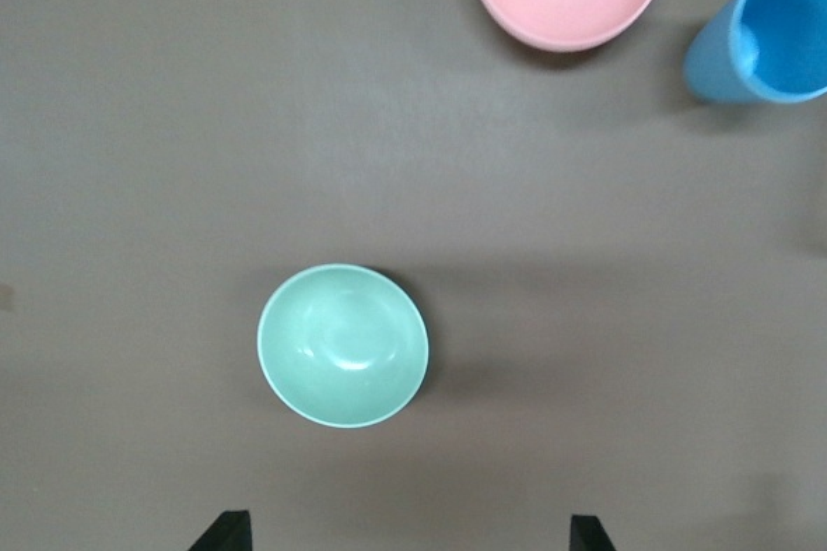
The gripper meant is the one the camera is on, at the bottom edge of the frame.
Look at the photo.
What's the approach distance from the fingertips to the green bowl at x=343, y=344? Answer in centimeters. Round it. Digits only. 31
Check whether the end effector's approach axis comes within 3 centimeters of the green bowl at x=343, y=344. No
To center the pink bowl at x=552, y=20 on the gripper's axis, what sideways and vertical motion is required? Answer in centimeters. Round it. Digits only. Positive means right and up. 9, 26
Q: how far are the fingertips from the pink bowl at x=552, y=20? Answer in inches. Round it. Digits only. 15
